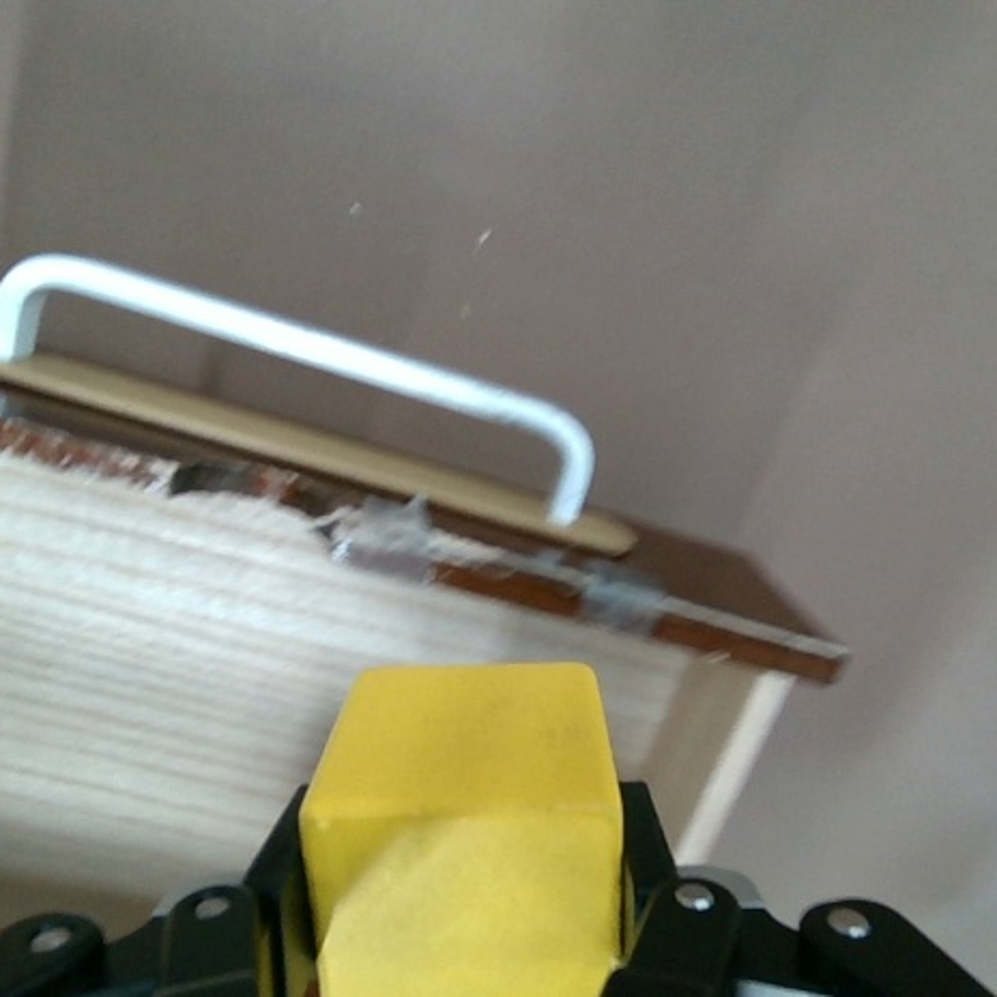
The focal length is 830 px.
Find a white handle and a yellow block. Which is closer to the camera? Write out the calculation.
White handle: at (18, 301), depth ~ 21.1 cm
Yellow block: at (463, 806), depth ~ 12.5 cm
Depths: 12.5 < 21.1
Closer: yellow block
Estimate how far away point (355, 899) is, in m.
0.13
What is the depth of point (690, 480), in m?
0.41
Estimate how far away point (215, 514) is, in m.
0.26
